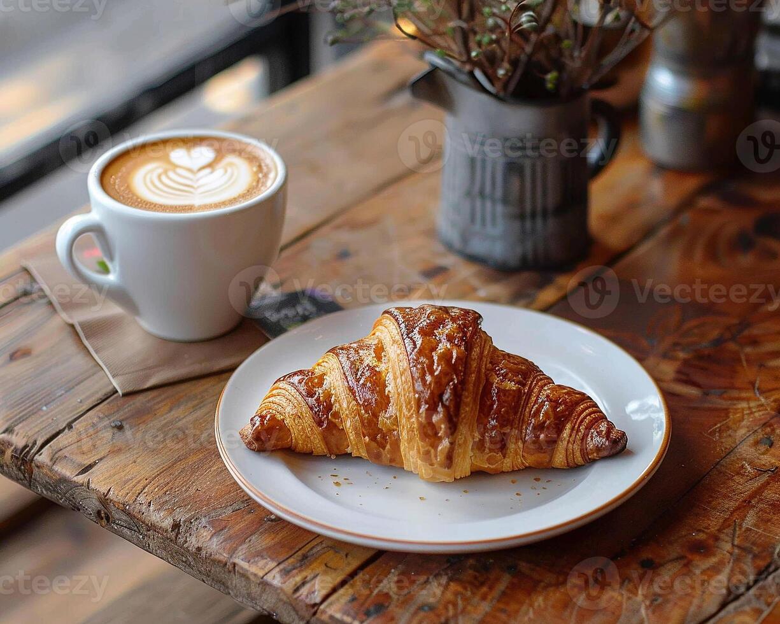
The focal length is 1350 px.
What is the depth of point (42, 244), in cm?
78.7
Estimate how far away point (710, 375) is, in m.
0.70
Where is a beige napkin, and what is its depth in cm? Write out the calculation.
Location: (129, 338)
Edges: (21, 265), (230, 368)
Size in the image = √((230 − 21)² + (368 − 265)²) = 233 px
Real size ≈ 12.3 cm
Distance from the camera = focal length × real size / size in the image = 1350 × 12.3 / 233 = 71.3 cm
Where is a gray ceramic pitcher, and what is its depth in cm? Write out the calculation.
Location: (516, 170)
Edges: (429, 57), (566, 263)
Size in the image = √((566 − 429)² + (263 − 57)²) = 247 px
Real size ≈ 14.0 cm
Distance from the camera = focal length × real size / size in the image = 1350 × 14.0 / 247 = 76.5 cm
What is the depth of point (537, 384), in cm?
62.1
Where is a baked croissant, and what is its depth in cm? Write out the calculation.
Location: (433, 402)
Edges: (269, 392), (624, 433)
Size in the image = √((624 − 269)² + (433 − 392)²) = 357 px
Real size ≈ 16.2 cm
Distance from the camera = focal length × real size / size in the image = 1350 × 16.2 / 357 = 61.3 cm
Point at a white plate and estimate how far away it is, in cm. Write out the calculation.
Location: (461, 501)
Edges: (225, 460), (668, 435)
Size in the image = √((668 − 225)² + (460 − 435)²) = 444 px
Real size ≈ 20.1 cm
Distance from the camera = focal length × real size / size in the image = 1350 × 20.1 / 444 = 61.1 cm
